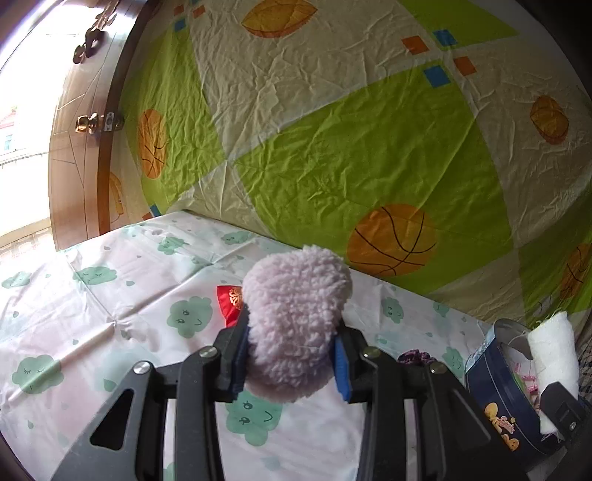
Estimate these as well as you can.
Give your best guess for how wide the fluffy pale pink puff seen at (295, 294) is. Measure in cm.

3.8

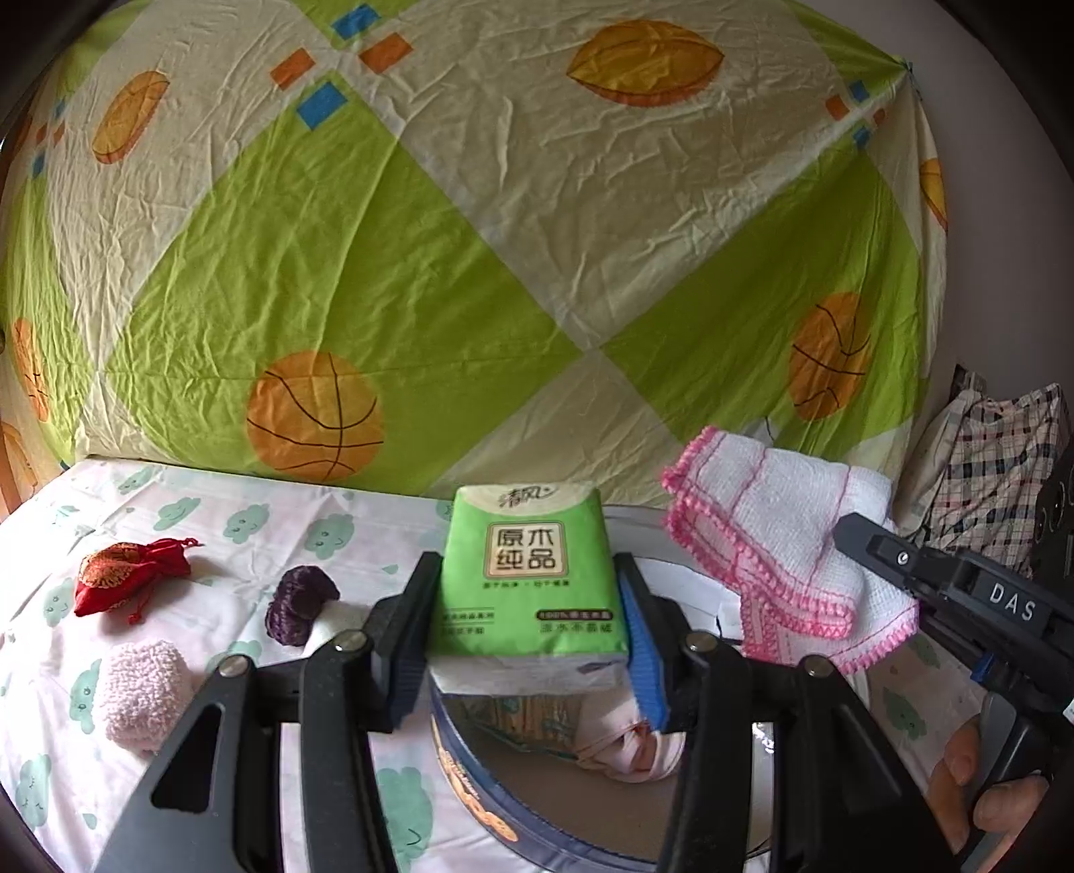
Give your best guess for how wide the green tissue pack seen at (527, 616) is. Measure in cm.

4.7

